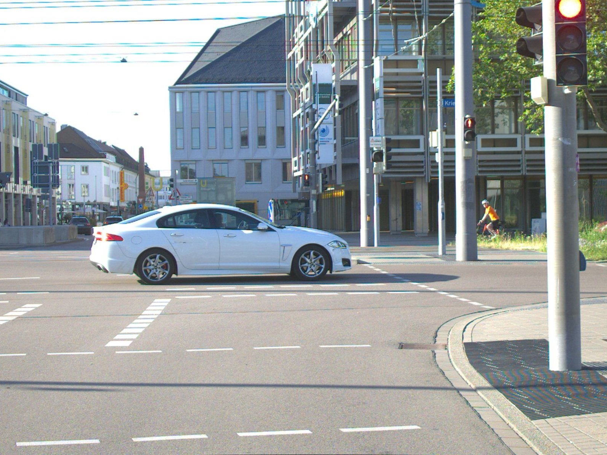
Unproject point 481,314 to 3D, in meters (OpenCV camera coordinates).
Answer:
(2.40, 1.16, 17.56)

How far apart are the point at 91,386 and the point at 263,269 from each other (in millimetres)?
13333

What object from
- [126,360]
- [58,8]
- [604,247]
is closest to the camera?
[126,360]

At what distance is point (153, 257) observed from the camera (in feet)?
77.4

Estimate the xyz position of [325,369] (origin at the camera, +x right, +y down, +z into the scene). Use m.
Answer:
(0.20, 1.28, 11.82)

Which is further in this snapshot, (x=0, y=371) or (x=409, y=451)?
(x=0, y=371)

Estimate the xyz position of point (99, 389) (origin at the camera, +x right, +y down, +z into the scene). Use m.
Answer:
(-1.65, 1.30, 10.53)

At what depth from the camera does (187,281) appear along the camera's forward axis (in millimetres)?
24035

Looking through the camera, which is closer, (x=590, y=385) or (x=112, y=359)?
(x=590, y=385)

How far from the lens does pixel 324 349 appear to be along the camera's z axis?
524 inches

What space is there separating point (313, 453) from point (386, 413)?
5.38 ft

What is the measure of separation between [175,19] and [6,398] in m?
27.9

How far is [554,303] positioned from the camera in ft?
64.0

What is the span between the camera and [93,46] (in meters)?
33.8

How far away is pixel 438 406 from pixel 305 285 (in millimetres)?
13317

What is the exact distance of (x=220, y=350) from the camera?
1325 centimetres

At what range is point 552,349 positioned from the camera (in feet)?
43.5

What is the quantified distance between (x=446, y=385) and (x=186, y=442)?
3.35 meters

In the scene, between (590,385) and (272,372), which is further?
(272,372)

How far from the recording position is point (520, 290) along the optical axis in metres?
22.0

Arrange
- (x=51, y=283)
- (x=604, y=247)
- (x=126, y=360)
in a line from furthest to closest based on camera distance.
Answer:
(x=604, y=247), (x=51, y=283), (x=126, y=360)

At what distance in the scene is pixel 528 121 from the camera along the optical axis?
67.3 meters

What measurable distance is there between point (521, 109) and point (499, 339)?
54510 mm
